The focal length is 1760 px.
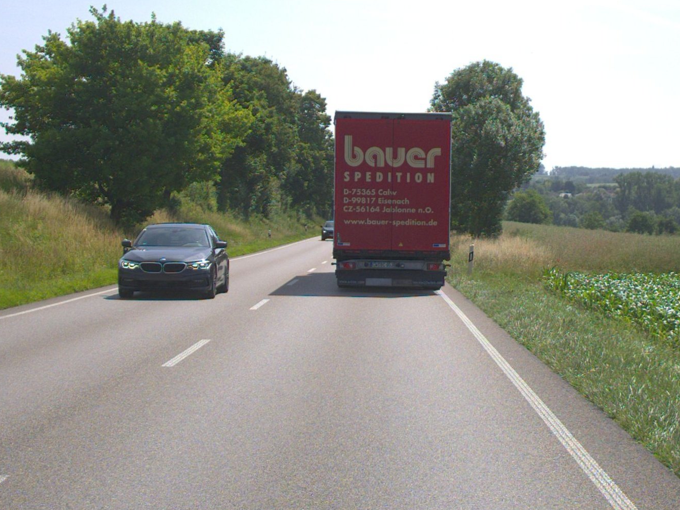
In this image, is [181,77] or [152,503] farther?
[181,77]

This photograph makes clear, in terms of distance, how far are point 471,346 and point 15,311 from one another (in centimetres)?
927

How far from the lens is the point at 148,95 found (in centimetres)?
6391

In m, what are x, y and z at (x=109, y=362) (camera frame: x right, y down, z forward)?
(-2.43, 1.12, 18.58)

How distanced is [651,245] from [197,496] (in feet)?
169

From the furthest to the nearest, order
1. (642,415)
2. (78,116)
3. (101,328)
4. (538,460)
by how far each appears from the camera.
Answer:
(78,116) → (101,328) → (642,415) → (538,460)

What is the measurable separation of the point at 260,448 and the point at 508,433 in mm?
1971

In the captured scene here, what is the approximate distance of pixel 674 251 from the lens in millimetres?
59112

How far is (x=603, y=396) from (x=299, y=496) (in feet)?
19.4

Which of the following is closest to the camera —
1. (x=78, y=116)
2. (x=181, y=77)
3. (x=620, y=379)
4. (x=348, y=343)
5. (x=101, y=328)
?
(x=620, y=379)

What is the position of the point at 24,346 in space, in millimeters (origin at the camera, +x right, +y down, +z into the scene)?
(-3681, 1061, 20642)

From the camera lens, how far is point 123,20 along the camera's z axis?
2549 inches

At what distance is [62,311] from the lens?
28383mm

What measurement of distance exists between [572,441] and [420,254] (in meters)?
28.7

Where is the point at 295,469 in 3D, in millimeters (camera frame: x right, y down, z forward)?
(-270, 1308, 10800)

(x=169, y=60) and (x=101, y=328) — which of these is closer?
(x=101, y=328)

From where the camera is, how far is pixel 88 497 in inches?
378

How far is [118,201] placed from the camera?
225 ft

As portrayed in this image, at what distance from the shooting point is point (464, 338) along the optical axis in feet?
75.5

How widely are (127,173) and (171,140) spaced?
2.32m

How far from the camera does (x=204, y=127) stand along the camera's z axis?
6454 centimetres

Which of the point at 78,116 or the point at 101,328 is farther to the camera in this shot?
the point at 78,116

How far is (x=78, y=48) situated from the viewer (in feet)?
216
